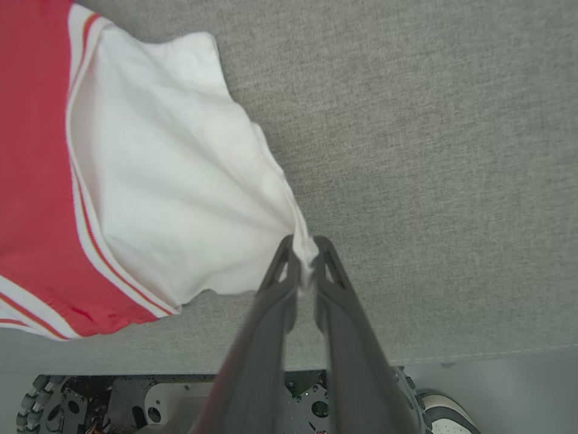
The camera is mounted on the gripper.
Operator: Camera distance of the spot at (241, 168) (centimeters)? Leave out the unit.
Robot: 13.0
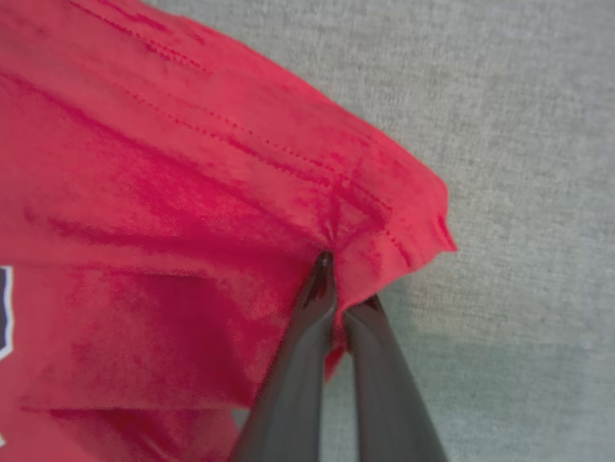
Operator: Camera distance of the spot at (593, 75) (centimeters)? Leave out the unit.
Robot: 7.3
